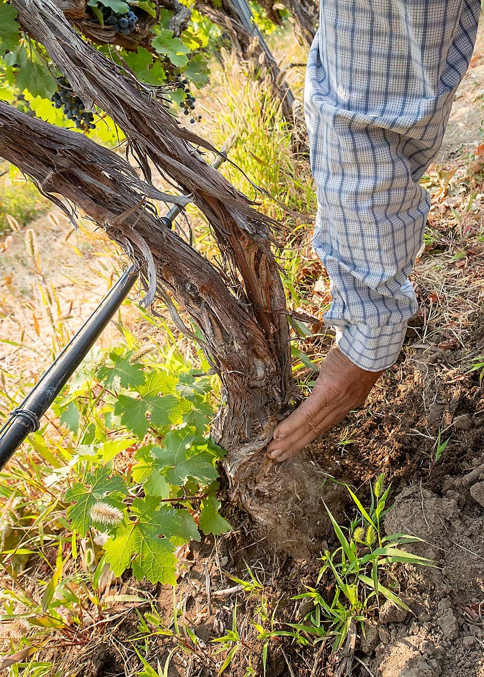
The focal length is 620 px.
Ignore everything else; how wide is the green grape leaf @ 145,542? About 11.2 cm
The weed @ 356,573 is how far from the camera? About 93.5 cm
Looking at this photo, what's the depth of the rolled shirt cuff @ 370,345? About 84.5 cm
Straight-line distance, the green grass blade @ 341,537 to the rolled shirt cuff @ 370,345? About 31.1 cm
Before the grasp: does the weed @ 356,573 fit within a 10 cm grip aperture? No
